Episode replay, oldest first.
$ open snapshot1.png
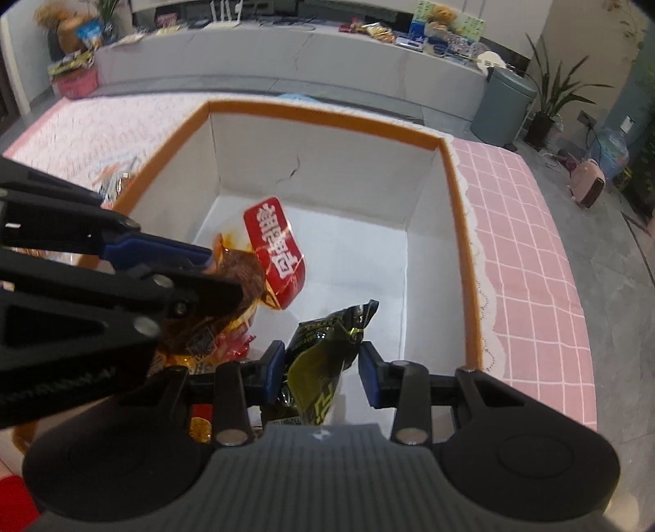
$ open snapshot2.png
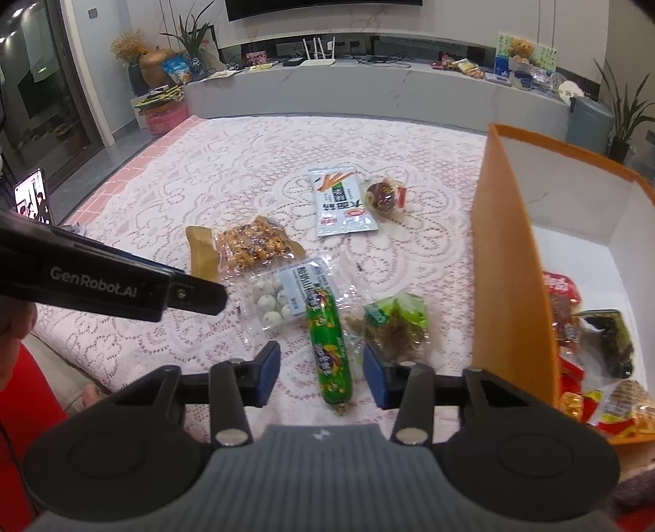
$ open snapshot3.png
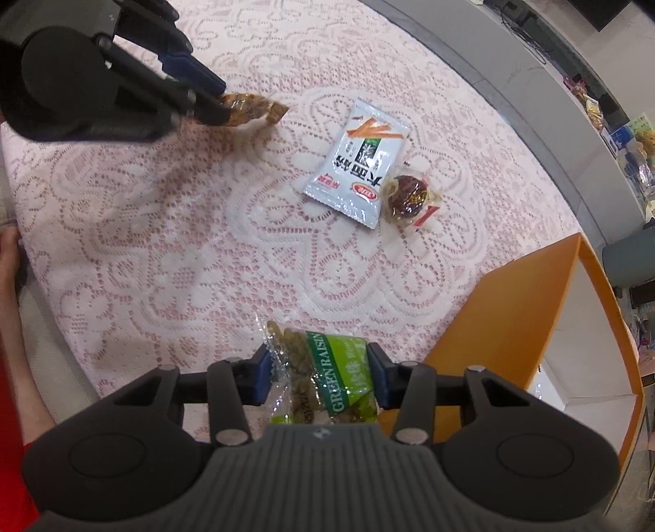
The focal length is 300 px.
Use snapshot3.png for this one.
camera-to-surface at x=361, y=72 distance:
0.31 m
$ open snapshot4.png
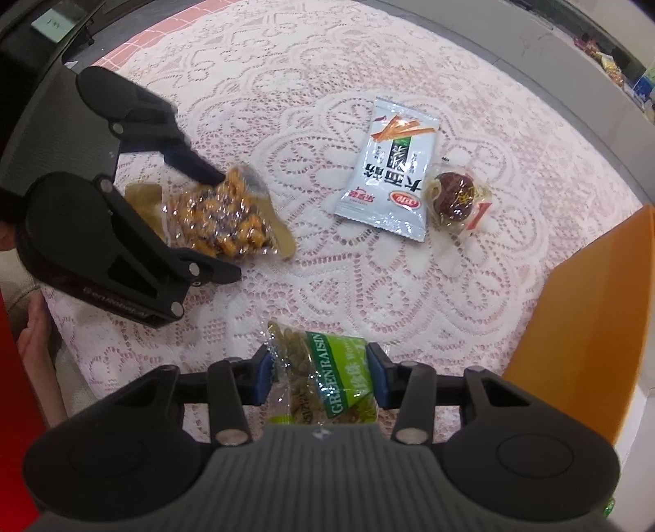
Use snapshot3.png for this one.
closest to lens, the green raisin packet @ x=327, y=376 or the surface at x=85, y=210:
the green raisin packet @ x=327, y=376
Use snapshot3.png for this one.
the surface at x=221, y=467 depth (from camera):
0.04 m
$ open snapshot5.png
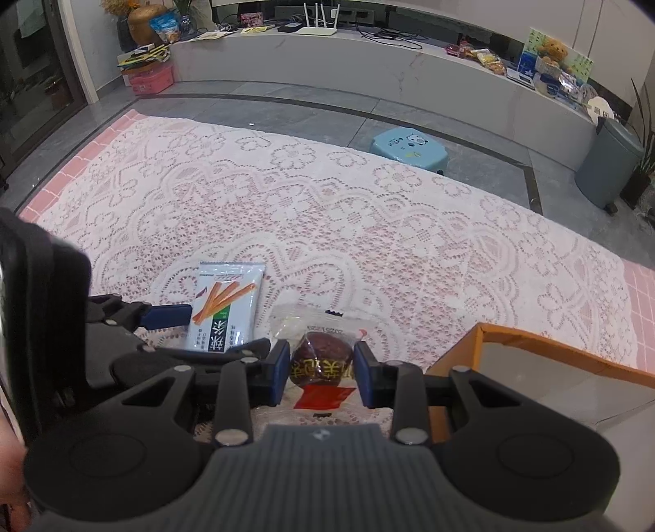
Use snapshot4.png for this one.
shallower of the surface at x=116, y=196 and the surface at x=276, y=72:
the surface at x=116, y=196
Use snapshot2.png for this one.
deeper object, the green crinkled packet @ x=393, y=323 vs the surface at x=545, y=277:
the surface at x=545, y=277
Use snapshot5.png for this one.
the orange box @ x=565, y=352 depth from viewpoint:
0.12 m
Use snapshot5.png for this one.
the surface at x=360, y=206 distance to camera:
0.33 m
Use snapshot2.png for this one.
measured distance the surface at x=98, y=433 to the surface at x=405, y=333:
0.18 m
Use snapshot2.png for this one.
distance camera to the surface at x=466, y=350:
0.23 m
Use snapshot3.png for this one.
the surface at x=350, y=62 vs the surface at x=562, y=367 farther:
the surface at x=350, y=62
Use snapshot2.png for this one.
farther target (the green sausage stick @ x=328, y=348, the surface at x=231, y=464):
the green sausage stick @ x=328, y=348
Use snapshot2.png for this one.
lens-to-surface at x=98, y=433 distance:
0.05 m
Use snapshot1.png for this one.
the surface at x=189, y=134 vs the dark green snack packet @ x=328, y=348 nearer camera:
the dark green snack packet @ x=328, y=348
